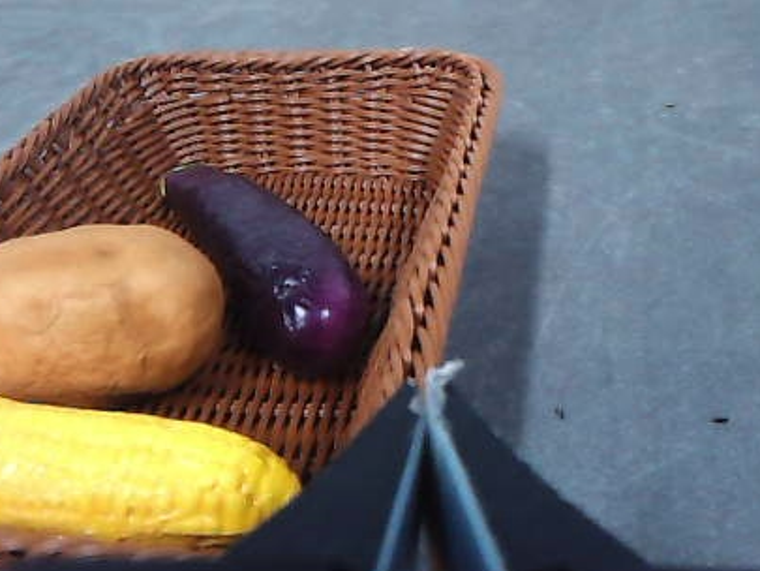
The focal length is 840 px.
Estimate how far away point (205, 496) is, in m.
0.21
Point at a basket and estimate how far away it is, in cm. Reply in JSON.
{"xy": [441, 190], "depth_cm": 30.2}
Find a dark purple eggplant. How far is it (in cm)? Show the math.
Pixel: (274, 267)
Edges: (231, 292), (320, 230)
Size in the image = √((320 - 231)² + (292 - 230)²) = 108 px
Real size ≈ 3.7 cm
Distance = focal length × real size / size in the image = 840 × 3.7 / 108 = 28.8 cm
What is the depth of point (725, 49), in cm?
53.4
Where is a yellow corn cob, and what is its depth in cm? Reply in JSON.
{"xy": [57, 466], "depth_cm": 21.7}
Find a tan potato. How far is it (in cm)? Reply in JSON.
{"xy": [76, 316], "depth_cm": 24.9}
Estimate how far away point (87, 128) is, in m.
0.38
